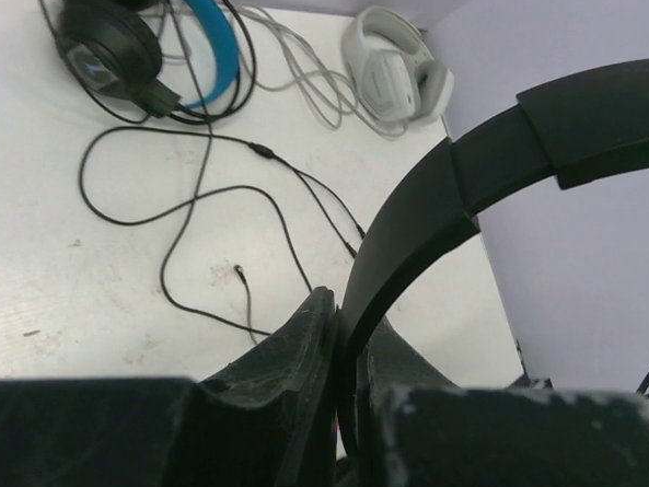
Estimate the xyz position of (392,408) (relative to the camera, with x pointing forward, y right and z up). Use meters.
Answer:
(0.033, 0.005, -0.012)

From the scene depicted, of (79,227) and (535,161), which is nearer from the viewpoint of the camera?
(535,161)

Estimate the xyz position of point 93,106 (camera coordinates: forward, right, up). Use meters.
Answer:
(0.528, -0.247, 0.147)

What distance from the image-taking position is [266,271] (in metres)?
0.606

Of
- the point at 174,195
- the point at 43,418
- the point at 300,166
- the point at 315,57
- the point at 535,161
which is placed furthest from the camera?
the point at 315,57

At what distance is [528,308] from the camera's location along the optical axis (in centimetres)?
89.5

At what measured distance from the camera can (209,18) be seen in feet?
1.941

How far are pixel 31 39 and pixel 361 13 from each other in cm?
45.4

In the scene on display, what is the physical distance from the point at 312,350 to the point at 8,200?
47.8cm

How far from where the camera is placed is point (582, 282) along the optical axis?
2.622ft

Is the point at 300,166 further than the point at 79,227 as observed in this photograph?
Yes

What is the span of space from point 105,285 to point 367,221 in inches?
14.61

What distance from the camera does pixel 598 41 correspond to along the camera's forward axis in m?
0.700

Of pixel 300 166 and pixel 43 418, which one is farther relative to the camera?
pixel 300 166

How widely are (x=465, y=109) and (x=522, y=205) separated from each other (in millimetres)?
217

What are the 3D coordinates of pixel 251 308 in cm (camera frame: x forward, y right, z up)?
(58.4, -8.7, -7.8)

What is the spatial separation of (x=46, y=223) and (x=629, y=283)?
821 millimetres

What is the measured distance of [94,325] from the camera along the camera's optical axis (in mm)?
486

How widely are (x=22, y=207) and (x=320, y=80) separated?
43.3 cm

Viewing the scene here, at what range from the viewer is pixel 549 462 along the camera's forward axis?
3.0cm

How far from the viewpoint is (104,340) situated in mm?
488

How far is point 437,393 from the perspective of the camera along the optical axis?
33mm

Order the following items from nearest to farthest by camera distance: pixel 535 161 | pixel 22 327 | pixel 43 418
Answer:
pixel 43 418, pixel 535 161, pixel 22 327
